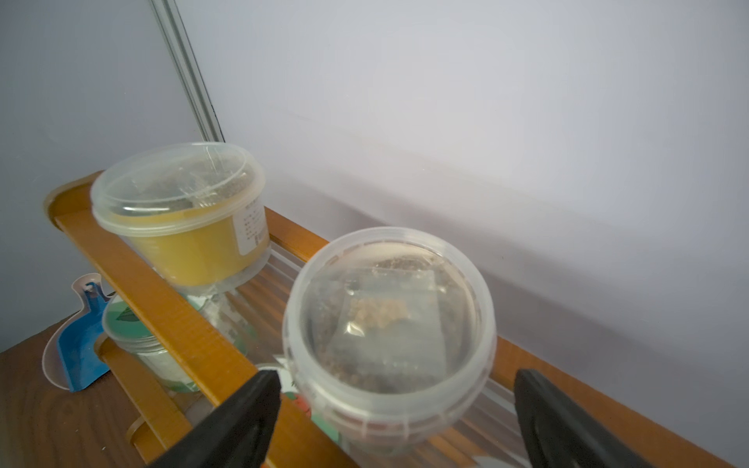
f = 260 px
In the camera's picture, would you move the gripper up or down to point at the yellow cup at (x=182, y=211)? Tell me briefly. -> Camera frame says up.
